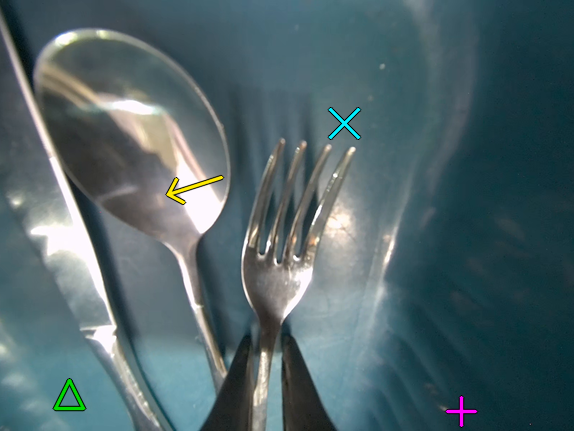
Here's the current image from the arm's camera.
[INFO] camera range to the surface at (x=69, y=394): 91 millimeters
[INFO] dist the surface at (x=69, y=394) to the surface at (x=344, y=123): 137 millimeters
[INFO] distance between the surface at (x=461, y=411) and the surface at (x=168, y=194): 97 millimeters
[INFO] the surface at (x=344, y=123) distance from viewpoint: 62 millimeters
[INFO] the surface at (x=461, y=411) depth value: 71 millimeters
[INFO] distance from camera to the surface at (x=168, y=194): 61 millimeters
